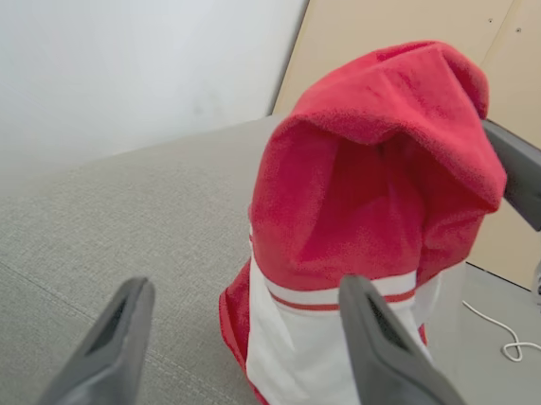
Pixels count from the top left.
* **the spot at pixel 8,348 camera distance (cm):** 38.4
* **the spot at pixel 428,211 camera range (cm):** 20.9
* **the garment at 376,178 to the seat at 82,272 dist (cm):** 30.8
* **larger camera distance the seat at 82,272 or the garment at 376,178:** seat
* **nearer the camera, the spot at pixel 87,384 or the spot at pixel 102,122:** spot at pixel 87,384
